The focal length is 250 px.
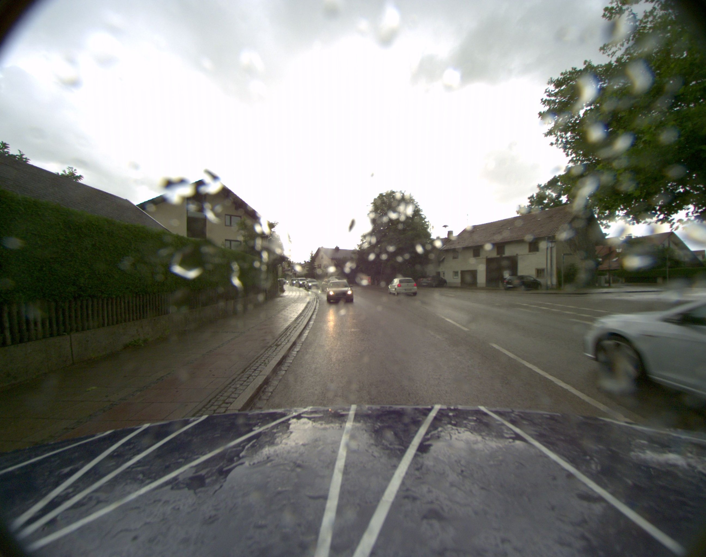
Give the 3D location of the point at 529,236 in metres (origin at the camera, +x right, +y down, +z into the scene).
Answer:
(18.21, -4.63, 25.73)

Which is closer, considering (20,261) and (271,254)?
(20,261)

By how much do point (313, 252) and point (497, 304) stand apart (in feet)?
210

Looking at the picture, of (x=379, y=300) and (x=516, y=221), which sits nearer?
(x=379, y=300)

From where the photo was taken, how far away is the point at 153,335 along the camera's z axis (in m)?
5.75

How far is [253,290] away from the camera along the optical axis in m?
13.5

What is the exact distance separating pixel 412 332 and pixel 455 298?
35.7ft

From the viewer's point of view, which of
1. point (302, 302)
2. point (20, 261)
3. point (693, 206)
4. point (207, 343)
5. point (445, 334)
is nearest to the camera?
point (20, 261)

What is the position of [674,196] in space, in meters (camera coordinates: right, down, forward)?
(13.55, -3.61, 10.50)

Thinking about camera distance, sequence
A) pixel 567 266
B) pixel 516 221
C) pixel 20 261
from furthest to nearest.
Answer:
pixel 516 221
pixel 567 266
pixel 20 261

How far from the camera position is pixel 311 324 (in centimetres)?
928

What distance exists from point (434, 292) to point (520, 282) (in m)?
7.76

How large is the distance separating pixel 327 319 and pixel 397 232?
93.5ft

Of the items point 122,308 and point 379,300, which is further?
point 379,300

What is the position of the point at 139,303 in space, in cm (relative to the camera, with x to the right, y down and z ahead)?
(-472, 50, 545)

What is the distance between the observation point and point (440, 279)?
32364 mm

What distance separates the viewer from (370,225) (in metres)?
38.1

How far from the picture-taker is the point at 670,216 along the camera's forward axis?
1059 cm

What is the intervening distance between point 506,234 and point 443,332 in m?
27.4

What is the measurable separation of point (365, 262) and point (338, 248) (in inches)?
1429

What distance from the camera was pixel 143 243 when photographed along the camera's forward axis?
5524 millimetres

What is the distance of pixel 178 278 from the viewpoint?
6.63 m

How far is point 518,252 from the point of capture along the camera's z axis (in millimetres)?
27009
